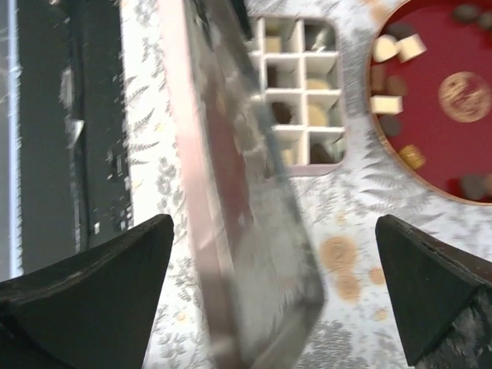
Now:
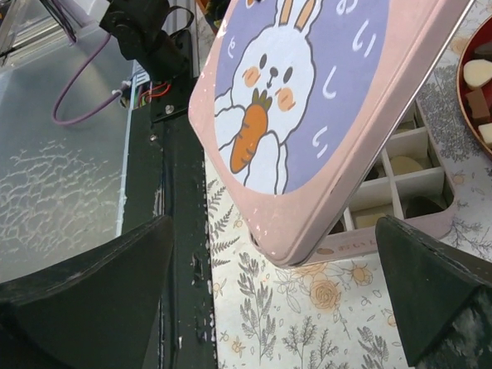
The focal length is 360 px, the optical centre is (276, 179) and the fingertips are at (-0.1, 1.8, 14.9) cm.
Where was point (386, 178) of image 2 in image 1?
[302, 126]
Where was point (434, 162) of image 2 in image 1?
[335, 115]
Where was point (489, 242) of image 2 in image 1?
[354, 184]
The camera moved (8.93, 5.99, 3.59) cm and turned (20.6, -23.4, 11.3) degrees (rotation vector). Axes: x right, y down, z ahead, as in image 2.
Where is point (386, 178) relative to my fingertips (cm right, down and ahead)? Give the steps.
Same point in image 1: (302, 126)
Lens distortion: small
Without the rotation = (302, 126) rotated by (-20.6, 23.4, -11.3) degrees = (466, 239)
Shift in x = 466 - 386 = 80 px
Pixels from centre = 466 - 276 = 190 px
Depth = (focal length · move right - pixels from centre · move ahead) / shift = (360 · 8.93 - 190 · 3.59) / 80 = (3214.8 - 682.1) / 80 = 2532.7 / 80 = 31.7 cm
Right of the camera = (x - centre x) · depth / focal length = (386 - 276) · 31.7 / 360 = 9.7 cm
Down from the camera = (y - centre y) · depth / focal length = (178 - 179) · 31.7 / 360 = -0.1 cm
Offset = (right, down, depth) - fingertips = (9.7, -0.1, 31.7) - (-0.1, 1.8, 14.9) = (9.8, -1.9, 16.8) cm
Is that point where the fingertips would close? no
